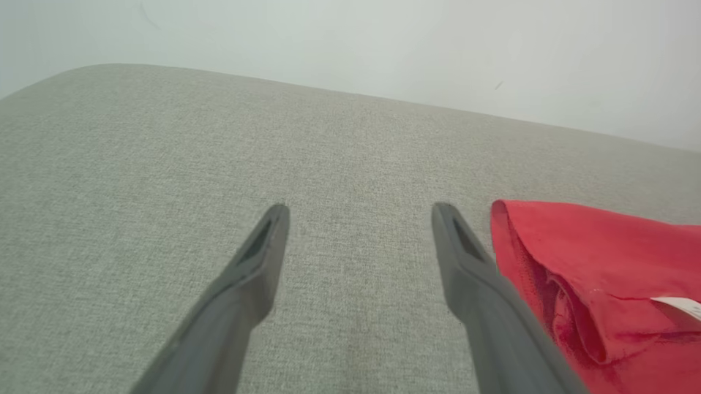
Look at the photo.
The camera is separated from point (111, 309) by 173mm.
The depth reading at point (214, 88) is 394mm.
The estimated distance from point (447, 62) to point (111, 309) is 592mm.
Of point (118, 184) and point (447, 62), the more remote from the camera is point (447, 62).
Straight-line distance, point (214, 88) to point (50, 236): 242mm.
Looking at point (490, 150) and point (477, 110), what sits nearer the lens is point (490, 150).
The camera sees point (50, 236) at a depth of 201mm.
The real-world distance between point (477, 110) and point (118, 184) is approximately 588mm.
